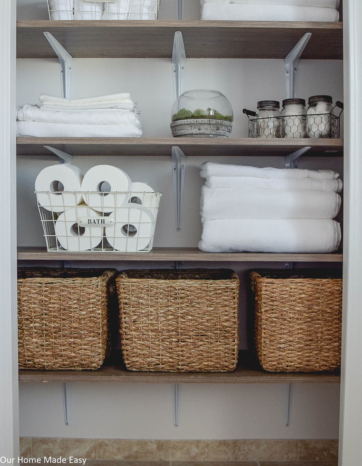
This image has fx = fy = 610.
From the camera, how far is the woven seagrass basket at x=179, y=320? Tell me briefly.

Approximately 1.45 m.

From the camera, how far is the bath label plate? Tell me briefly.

Approximately 1.45 m.

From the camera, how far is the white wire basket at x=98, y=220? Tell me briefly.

Approximately 1.45 m.

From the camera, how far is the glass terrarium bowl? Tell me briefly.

Approximately 1.45 m.

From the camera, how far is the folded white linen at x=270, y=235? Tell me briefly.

Approximately 1.45 m.

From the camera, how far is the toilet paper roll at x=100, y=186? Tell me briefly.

Approximately 1.55 m.

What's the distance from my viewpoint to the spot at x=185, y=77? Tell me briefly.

It's about 1.65 m away.

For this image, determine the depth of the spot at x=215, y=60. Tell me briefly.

Somewhere near 1.65 m.

